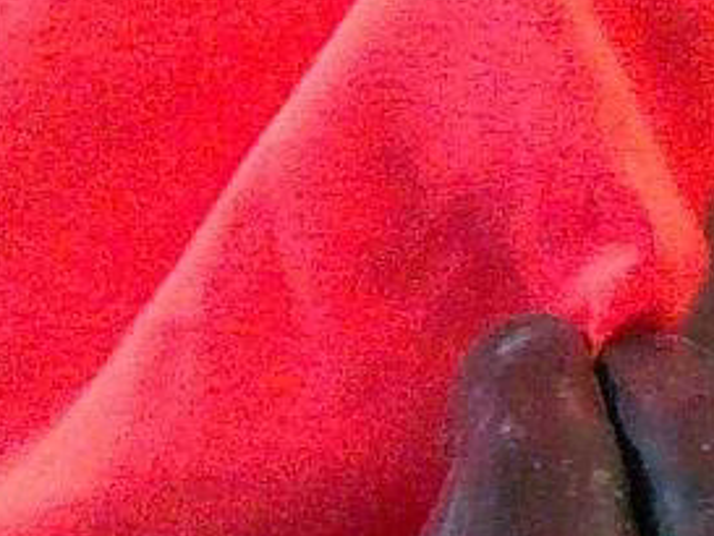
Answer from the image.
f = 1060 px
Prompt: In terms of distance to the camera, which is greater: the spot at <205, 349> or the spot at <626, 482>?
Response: The spot at <205, 349>.

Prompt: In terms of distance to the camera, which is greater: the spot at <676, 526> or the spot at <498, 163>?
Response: The spot at <498, 163>.

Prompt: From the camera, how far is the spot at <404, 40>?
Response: Approx. 10.5 cm.

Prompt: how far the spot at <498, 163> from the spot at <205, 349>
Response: Approx. 3.7 cm.

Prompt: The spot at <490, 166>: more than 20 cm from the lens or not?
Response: No.

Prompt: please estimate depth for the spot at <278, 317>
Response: Approx. 11.0 cm.

